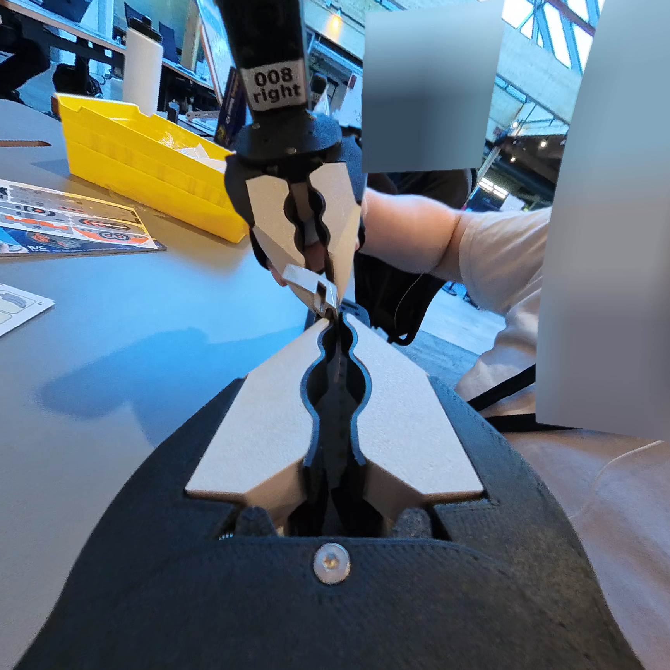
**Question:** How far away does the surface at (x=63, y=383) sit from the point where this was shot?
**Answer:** approximately 231 millimetres

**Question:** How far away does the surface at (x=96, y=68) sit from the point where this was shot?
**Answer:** approximately 3190 millimetres

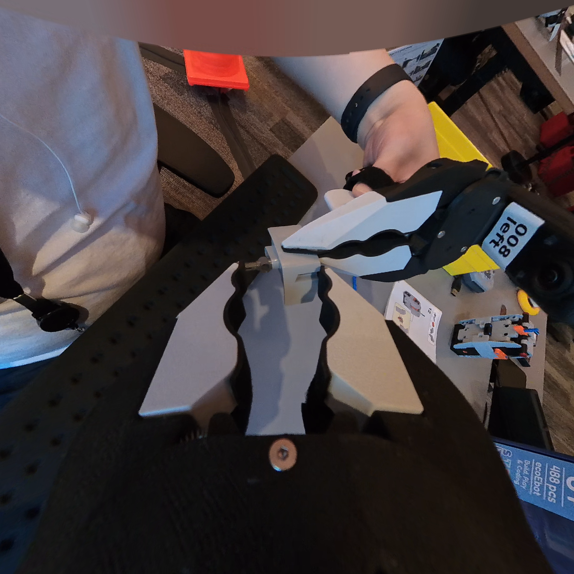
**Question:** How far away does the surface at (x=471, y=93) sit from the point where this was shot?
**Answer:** approximately 1220 millimetres

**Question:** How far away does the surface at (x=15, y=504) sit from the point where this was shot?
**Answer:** approximately 188 millimetres

